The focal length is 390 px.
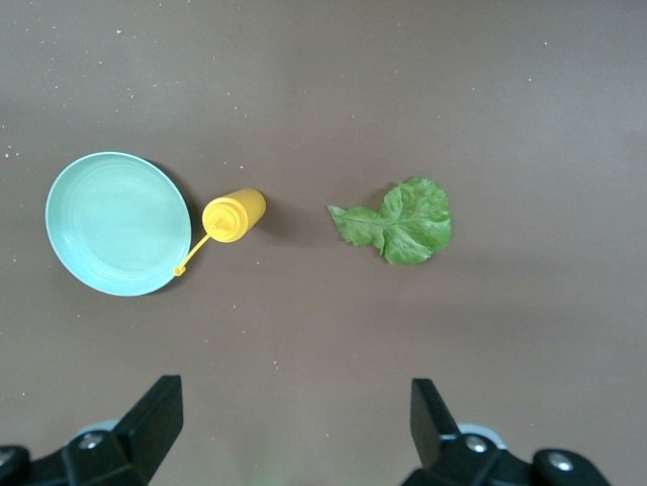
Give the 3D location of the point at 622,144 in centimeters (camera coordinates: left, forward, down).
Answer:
(-39.4, 51.6, -13.4)

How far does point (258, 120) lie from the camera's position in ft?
1.695

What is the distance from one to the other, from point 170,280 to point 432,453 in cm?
49.1

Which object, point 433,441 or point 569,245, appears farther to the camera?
point 569,245

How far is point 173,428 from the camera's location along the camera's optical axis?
0.467 feet

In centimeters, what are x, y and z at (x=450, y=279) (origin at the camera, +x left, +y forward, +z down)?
(-17.9, 56.3, 5.1)

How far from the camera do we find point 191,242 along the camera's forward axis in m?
0.550

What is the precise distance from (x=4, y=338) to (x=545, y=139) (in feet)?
2.751

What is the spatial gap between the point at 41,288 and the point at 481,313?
652 millimetres

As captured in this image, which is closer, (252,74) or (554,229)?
(252,74)

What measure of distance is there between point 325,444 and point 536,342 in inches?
14.39

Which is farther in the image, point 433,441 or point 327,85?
point 327,85

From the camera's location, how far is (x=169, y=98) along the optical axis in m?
0.512

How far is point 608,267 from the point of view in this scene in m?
0.554

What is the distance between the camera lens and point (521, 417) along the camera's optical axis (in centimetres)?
61.2

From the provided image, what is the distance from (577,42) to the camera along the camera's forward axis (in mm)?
489

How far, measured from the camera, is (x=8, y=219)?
553 millimetres

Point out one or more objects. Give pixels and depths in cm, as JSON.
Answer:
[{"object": "table", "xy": [397, 314], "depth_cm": 57.6}]
